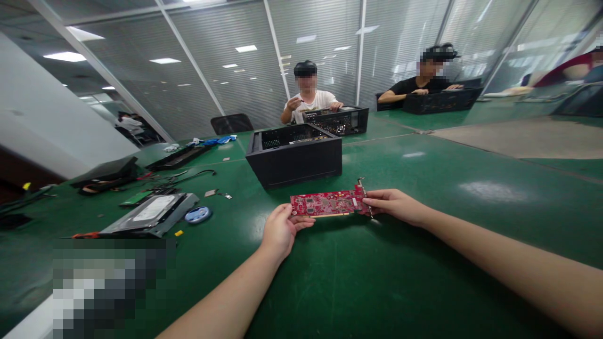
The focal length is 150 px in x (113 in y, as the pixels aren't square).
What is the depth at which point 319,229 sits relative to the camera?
13.03 inches

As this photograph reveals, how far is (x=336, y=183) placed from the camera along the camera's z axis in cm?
48.9

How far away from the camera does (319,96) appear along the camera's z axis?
1.352 meters

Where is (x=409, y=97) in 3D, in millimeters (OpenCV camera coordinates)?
(909, -876, 1262)

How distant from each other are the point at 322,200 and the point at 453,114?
1399mm

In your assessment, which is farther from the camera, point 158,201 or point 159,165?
point 159,165

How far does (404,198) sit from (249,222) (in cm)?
36.9

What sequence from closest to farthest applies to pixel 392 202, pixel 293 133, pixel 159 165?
pixel 392 202 → pixel 293 133 → pixel 159 165

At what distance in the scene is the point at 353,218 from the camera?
1.122ft

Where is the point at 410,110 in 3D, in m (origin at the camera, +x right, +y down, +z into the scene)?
(0.919, -0.729, 1.263)

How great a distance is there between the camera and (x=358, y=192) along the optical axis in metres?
0.341

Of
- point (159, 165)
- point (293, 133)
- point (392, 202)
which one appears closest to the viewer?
point (392, 202)

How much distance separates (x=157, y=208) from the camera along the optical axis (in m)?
0.401

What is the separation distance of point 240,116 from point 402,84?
1.777 meters

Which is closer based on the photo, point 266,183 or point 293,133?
point 266,183

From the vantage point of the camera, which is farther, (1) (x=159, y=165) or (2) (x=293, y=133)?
(1) (x=159, y=165)

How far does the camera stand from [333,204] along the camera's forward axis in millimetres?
331

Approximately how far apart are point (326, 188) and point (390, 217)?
203 mm

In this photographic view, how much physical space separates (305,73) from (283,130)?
2.588 ft

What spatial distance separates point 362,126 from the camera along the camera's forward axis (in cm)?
91.6

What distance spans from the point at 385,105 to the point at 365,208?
1.656 m

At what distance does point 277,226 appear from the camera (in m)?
0.269

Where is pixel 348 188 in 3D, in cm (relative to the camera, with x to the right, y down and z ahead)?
(13.7, 5.7, 45.4)
